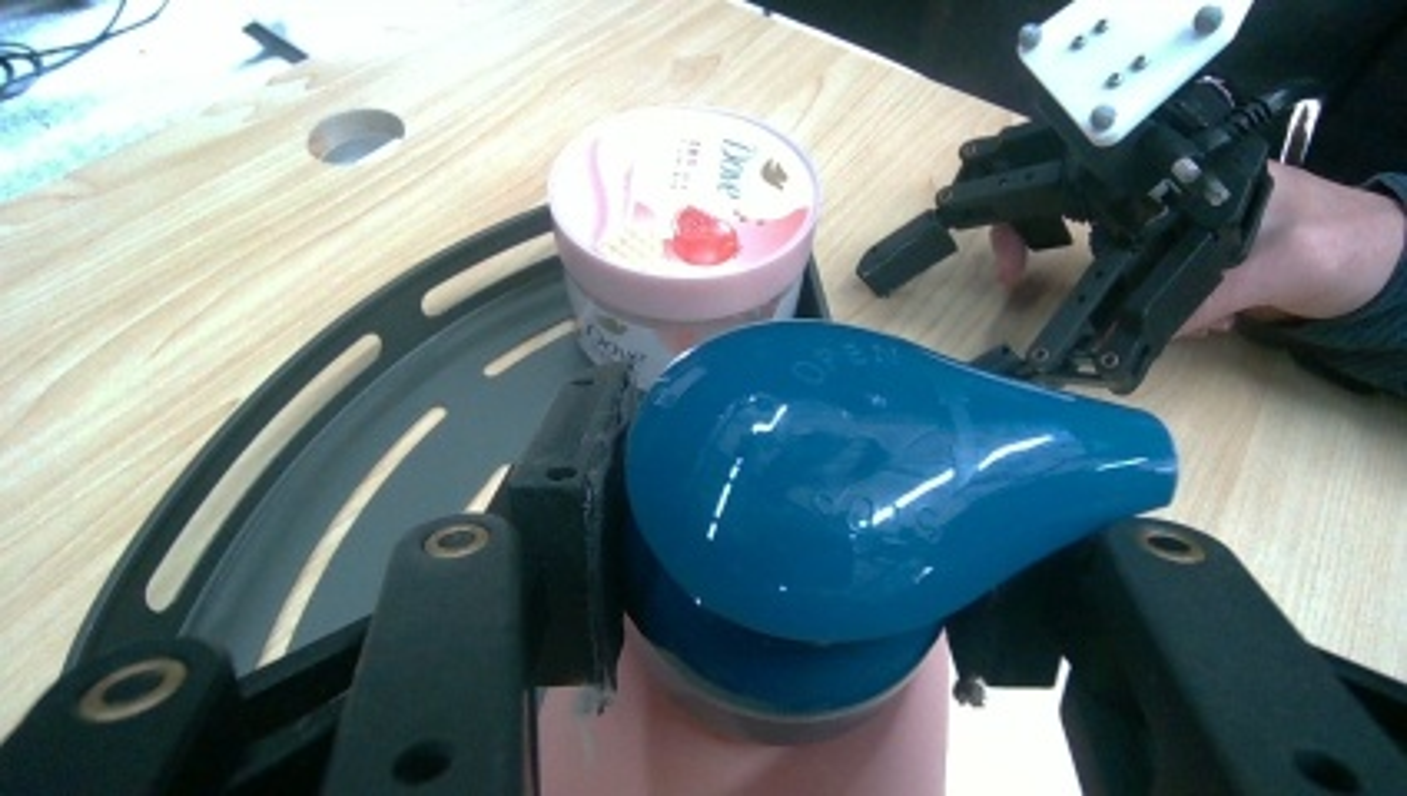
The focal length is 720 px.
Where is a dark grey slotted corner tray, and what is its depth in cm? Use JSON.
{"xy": [423, 389], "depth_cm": 28.4}
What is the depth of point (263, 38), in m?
1.510
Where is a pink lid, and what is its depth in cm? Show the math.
Position in the image: (681, 187)
Edges: (552, 213), (814, 213)
Span in pixels = 814 − 552 = 262 px
Real span ≈ 8.9 cm
Distance from the camera = focal length × real span ÷ span in pixels = 720 × 8.9 ÷ 262 = 24.5 cm
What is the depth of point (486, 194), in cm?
35.8
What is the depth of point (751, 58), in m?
0.440
